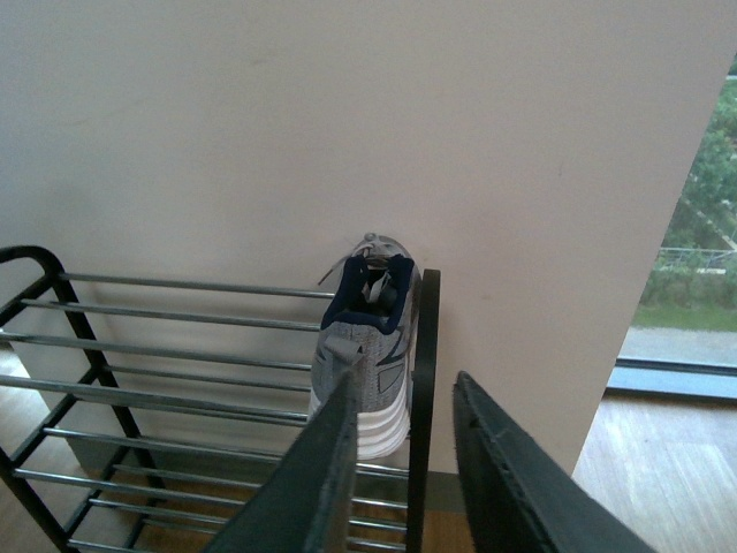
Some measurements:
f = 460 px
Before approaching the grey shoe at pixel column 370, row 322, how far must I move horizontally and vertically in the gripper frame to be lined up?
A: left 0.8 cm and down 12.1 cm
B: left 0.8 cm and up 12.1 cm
A
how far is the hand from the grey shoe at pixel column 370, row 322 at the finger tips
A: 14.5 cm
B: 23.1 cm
B
